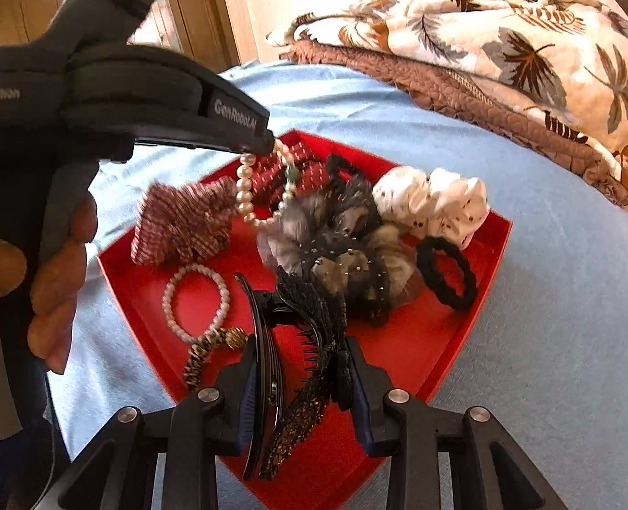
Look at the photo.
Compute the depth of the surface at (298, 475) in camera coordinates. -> 0.109 m
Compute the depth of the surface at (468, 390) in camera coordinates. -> 0.134 m
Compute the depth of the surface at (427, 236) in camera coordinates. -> 0.177 m
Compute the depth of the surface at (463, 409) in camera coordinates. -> 0.127 m
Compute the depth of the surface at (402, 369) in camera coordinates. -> 0.146 m
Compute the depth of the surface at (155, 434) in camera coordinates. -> 0.056 m
